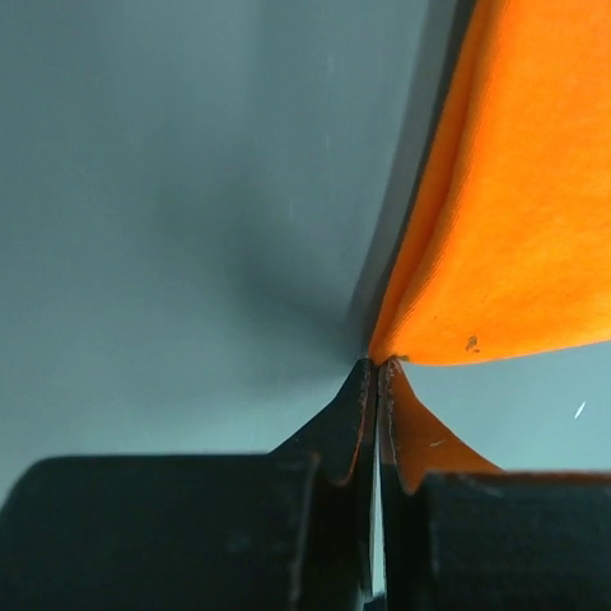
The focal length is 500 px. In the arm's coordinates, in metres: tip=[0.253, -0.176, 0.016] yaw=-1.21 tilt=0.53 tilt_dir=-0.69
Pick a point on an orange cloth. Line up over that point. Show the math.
Orange cloth: pixel (595, 200)
Where the gripper would land: (368, 357)
Error right in the picture ≈ 0.068 m
Error up in the picture ≈ 0.043 m
Picture right, in the arm's axes = (cos(yaw), sin(yaw)) = (cos(-1.21), sin(-1.21)) = (0.353, -0.936)
Picture up, in the arm's axes = (-sin(yaw), cos(yaw)) = (0.936, 0.353)
Move = error right × picture right + error up × picture up = 0.068 × (0.353, -0.936) + 0.043 × (0.936, 0.353) = (0.064, -0.048) m
Target = tip + move = (0.253, -0.176) + (0.064, -0.048) = (0.317, -0.224) m
Length of the move = √(0.064² + (-0.048)²) = 0.080 m
Lined up before moving (within 0.02 m)? 0.080 ≥ 0.02, so no
